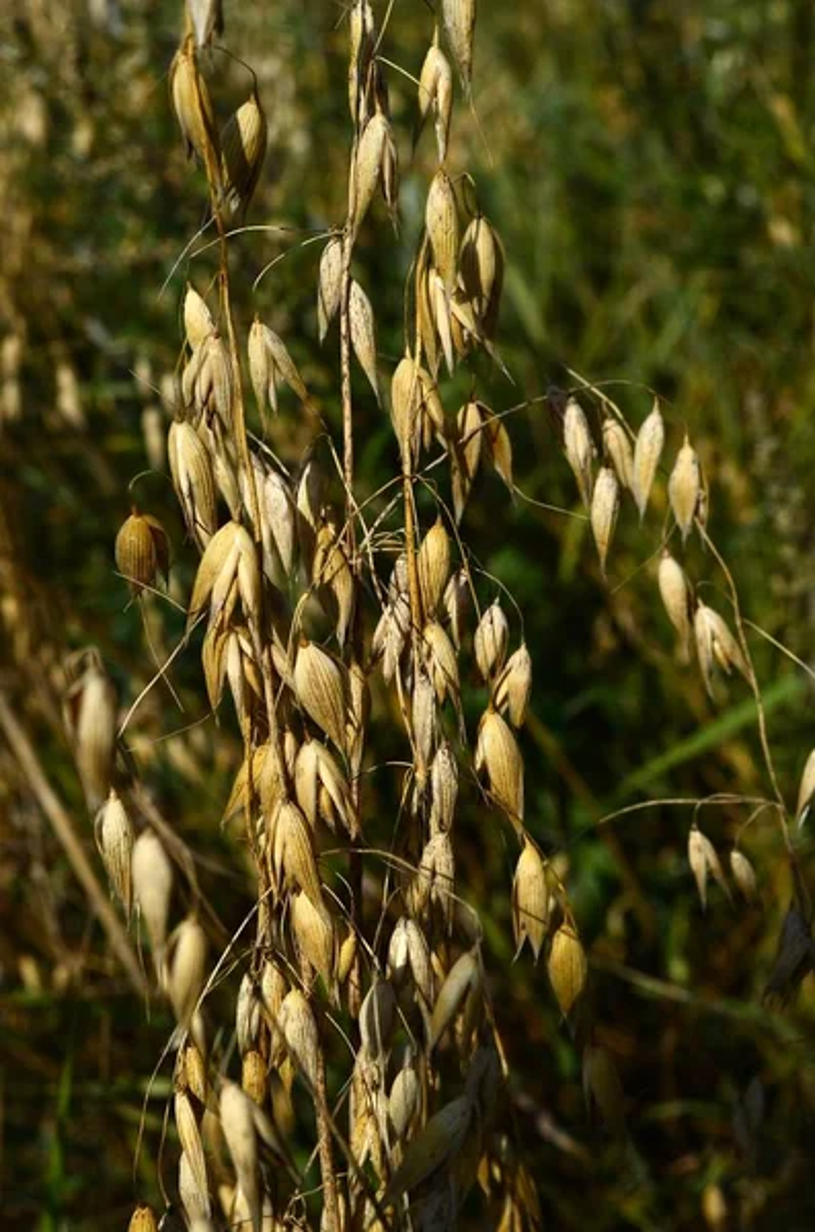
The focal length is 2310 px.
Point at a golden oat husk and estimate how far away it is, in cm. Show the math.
Pixel: (93, 729)
Opposite edges: (91, 656), (95, 812)
Apparent size = √((95 - 91)² + (812 - 656)²) = 156 px
True size ≈ 2.4 cm
Distance = focal length × true size / apparent size = 2310 × 2.4 / 156 = 35.5 cm
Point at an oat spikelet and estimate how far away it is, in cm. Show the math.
Pixel: (152, 888)
Opposite edges: (148, 830), (159, 968)
Apparent size = √((159 - 148)² + (968 - 830)²) = 138 px
True size ≈ 2.2 cm
Distance = focal length × true size / apparent size = 2310 × 2.2 / 138 = 36.8 cm
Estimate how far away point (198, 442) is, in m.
0.42
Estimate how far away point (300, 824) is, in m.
0.40
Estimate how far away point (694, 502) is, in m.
0.47
